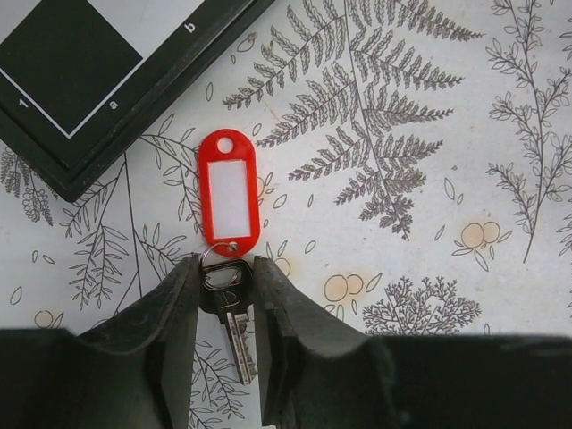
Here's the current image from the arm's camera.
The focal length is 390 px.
If the chessboard at 68,71 stays put, which way does the red-tagged key at 225,152 go to reach it, right or left?
Answer: left
With respect to the picture, does the chessboard at 68,71 head down or up to reach the red-tagged key at 225,152?
Answer: down
